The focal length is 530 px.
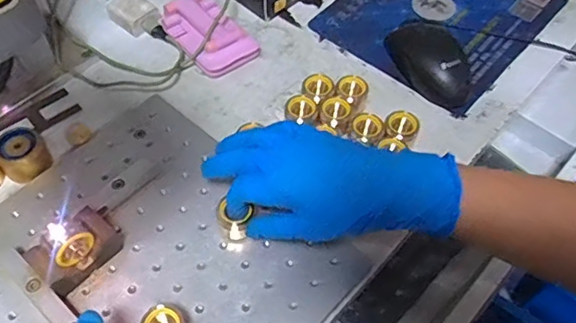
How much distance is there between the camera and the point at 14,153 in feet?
1.493

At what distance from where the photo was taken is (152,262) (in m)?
0.421

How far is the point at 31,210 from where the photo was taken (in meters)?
0.443

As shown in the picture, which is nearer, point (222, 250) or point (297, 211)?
point (297, 211)

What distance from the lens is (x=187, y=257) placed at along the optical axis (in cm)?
42.4

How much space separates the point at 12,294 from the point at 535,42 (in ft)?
1.842

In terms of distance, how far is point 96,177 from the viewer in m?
0.467

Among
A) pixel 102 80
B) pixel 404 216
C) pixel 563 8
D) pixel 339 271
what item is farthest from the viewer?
pixel 563 8

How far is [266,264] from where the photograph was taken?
0.424 metres

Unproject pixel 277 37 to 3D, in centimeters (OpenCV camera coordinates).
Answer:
(-1.2, -13.6, 58.9)

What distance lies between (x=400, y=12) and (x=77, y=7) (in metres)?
0.362

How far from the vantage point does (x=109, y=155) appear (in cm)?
48.0

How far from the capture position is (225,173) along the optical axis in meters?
0.423

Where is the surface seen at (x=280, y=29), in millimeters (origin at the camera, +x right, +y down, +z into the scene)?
(-8, -146, 596)

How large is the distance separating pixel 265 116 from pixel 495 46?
0.263 meters

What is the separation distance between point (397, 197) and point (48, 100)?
36.0 centimetres

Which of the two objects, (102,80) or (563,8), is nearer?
(102,80)

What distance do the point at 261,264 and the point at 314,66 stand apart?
9.19 inches

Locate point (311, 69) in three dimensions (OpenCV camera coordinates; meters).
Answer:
(0.024, -0.095, 0.560)

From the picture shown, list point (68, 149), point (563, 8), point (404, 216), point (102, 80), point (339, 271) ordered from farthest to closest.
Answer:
point (563, 8), point (102, 80), point (68, 149), point (339, 271), point (404, 216)

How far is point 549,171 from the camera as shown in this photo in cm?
61.7

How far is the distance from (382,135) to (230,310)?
20.4cm

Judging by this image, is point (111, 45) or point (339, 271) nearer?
point (339, 271)
